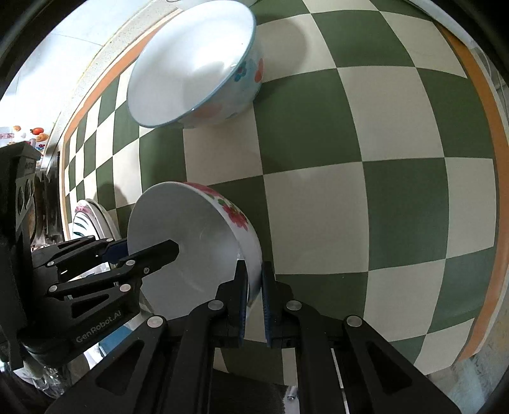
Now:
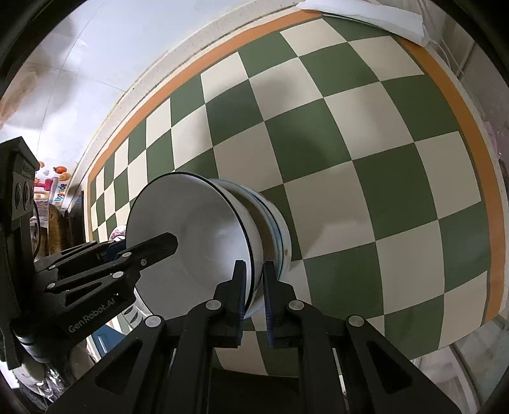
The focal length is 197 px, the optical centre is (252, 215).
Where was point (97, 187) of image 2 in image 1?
[70, 149]
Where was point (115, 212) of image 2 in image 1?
[84, 178]
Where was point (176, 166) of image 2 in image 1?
[140, 134]
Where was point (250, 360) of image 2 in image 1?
hidden
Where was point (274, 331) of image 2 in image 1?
on the gripper
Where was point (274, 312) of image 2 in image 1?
on the gripper
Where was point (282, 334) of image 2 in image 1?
on the gripper
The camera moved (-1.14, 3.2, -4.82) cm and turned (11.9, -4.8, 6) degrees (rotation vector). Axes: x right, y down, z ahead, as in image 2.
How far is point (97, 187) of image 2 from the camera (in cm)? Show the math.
Same point in image 1: (70, 149)
Lens distortion: too large to triangulate
Estimated depth ≈ 43.6 cm
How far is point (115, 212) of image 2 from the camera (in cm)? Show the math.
Same point in image 1: (84, 178)
Lens distortion: too large to triangulate
Estimated depth ≈ 36.4 cm
